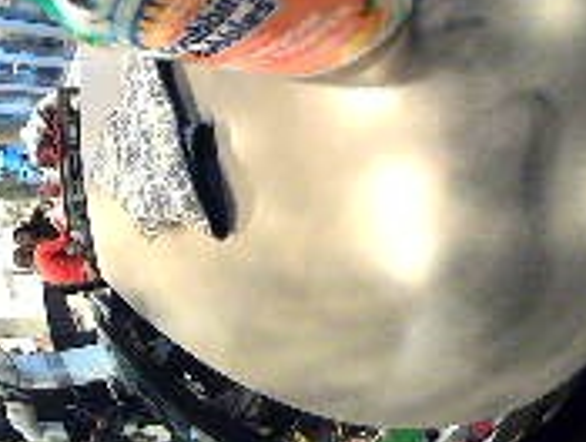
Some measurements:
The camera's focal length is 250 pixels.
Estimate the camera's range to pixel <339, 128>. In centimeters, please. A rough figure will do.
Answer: Approx. 15cm.
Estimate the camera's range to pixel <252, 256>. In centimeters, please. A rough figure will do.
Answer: Approx. 23cm.
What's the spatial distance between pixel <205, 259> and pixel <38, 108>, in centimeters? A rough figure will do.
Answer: Approx. 193cm.
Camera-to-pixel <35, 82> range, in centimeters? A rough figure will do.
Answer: Approx. 224cm.
